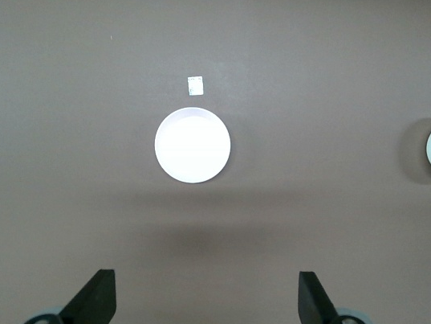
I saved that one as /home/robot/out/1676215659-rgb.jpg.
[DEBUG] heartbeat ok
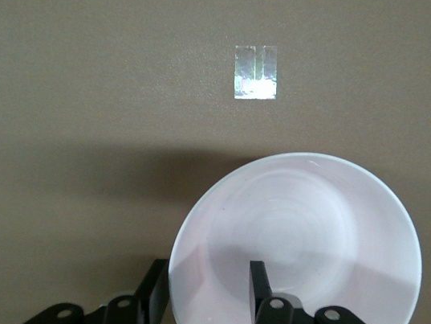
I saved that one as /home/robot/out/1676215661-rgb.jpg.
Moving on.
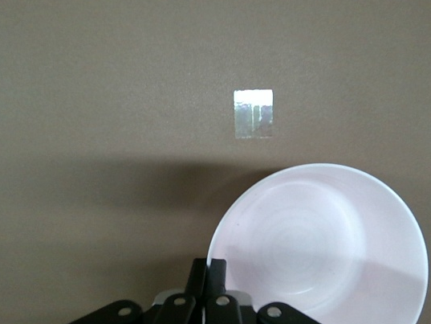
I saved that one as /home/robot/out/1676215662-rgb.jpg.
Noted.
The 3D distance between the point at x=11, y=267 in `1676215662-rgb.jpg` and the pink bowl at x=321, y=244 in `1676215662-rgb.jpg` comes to 19.8cm.
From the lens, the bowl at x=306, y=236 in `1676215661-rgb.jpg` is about 17.8cm away.
